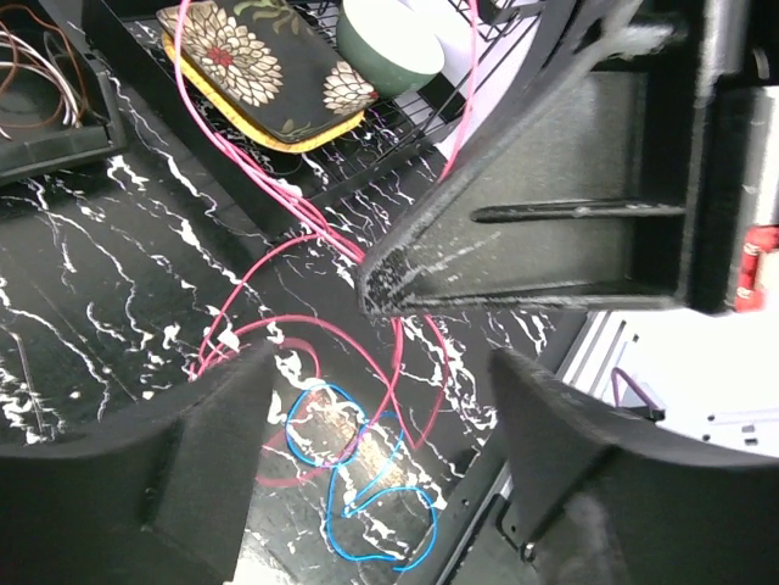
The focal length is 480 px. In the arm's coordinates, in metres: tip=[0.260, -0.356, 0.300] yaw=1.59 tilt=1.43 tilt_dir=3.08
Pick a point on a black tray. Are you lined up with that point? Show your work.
Black tray: at (46, 149)
Where the gripper would land, going straight down: (385, 358)
Offset right in the image ≈ -0.182 m
Offset up in the image ≈ 0.233 m
Image right, in the arm's axes = (cos(yaw), sin(yaw)) = (cos(1.59), sin(1.59)) = (-0.019, 1.000)
Image up, in the arm's axes = (-sin(yaw), cos(yaw)) = (-1.000, -0.019)
Move = offset right · image right + offset up · image up = -0.182 · (-0.019, 1.000) + 0.233 · (-1.000, -0.019) = (-0.230, -0.186) m
Target = tip + move = (0.260, -0.356) + (-0.230, -0.186) = (0.030, -0.542) m
Length of the move = √((-0.230)² + (-0.186)²) = 0.296 m
Lined up (within 0.02 m)? 0.296 ≥ 0.02, so no
